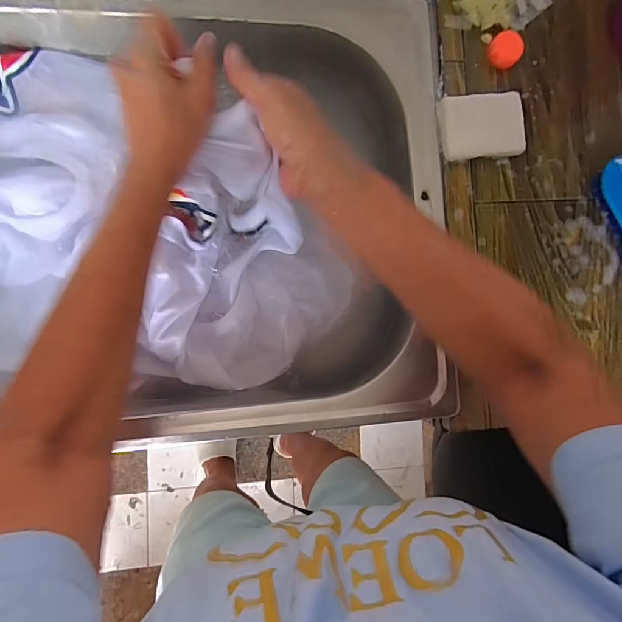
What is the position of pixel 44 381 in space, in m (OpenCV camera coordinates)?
(-0.160, 0.043, 0.248)

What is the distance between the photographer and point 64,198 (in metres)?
0.39

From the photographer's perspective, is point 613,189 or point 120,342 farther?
point 613,189

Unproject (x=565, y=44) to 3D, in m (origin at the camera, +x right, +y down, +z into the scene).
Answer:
(0.260, -0.272, 0.421)

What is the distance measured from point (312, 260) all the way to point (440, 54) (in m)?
0.23

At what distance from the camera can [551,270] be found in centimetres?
40.8

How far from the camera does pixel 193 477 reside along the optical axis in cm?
114.6

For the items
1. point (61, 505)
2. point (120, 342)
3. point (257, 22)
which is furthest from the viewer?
point (257, 22)

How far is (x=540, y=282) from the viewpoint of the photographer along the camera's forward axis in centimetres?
40.4

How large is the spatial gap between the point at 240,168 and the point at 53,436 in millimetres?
242

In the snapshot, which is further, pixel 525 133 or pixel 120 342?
pixel 525 133

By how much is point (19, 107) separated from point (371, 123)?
34.7 cm

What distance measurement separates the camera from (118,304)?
280 millimetres

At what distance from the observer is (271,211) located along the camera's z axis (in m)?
0.37

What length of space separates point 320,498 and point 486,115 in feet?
1.84

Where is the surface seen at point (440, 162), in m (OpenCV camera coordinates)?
(0.124, -0.142, 0.395)

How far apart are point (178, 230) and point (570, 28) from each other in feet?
1.47

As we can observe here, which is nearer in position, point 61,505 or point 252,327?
point 61,505

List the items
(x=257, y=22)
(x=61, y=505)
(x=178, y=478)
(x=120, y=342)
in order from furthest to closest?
1. (x=178, y=478)
2. (x=257, y=22)
3. (x=120, y=342)
4. (x=61, y=505)

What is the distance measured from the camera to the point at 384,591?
19.8 cm

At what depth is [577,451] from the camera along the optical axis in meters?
0.21

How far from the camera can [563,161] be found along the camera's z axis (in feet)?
1.36

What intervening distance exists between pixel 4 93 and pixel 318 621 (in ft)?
1.61
